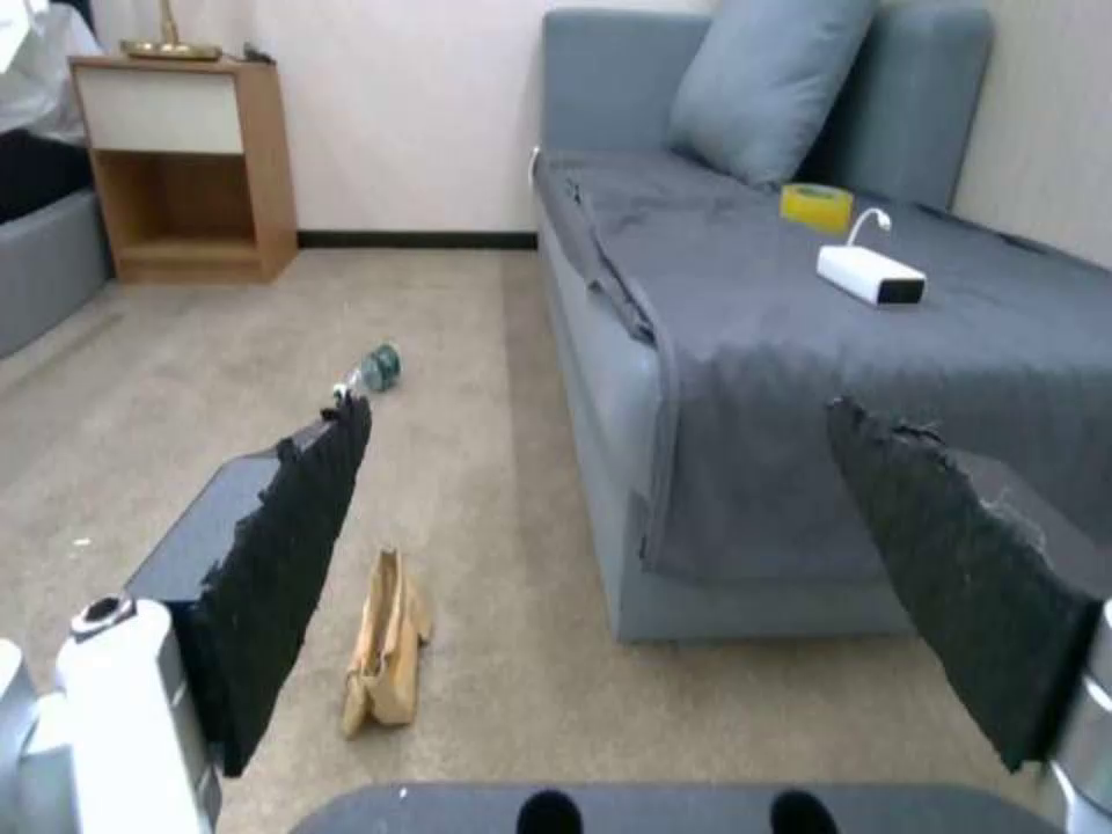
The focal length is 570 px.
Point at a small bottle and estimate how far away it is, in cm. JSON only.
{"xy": [372, 370], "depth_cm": 114.4}
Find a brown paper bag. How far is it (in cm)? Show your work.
Location: (383, 649)
Edge pixels: (356, 640), (421, 653)
Span in pixels = √((421 - 356)² + (653 - 640)²) = 66 px
True span ≈ 7.4 cm
Depth = focal length × true span / span in pixels = 570 × 7.4 / 66 = 63.9 cm
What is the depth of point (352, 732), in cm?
59.2
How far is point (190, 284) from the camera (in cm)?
160.3
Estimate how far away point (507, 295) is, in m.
1.638
